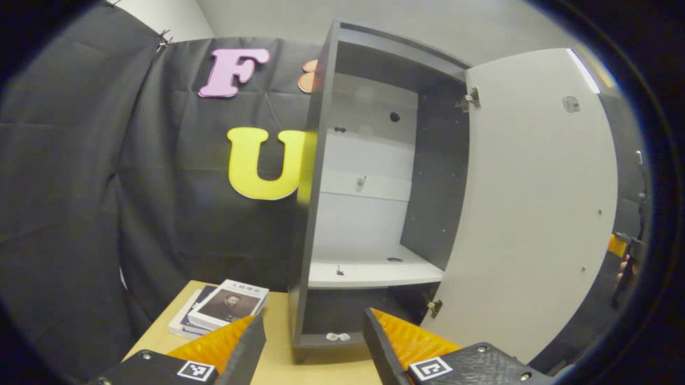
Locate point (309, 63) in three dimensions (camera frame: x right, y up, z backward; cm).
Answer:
(-13.9, 74.7, -95.9)

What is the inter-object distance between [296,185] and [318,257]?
1.452ft

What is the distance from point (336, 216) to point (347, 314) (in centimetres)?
36.8

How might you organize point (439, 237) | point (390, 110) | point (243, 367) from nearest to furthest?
point (243, 367) → point (439, 237) → point (390, 110)

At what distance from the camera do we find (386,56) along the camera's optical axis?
0.529m

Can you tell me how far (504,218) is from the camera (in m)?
0.384

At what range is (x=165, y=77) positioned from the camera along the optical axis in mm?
703

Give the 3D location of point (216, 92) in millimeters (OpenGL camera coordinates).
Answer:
(-561, 543, -832)

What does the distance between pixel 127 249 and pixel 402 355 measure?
1210mm

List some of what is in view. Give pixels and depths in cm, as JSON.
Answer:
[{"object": "dark cabinet", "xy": [313, 233], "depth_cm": 41.2}]

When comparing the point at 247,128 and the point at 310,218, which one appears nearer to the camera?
the point at 310,218

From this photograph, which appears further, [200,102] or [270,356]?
[200,102]

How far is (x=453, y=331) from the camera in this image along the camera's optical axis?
0.403 metres

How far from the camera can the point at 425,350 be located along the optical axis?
0.084m

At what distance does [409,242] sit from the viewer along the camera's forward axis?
2.449 ft

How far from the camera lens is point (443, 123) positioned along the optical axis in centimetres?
65.2

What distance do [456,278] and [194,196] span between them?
996 millimetres

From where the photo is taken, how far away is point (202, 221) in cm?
81.9
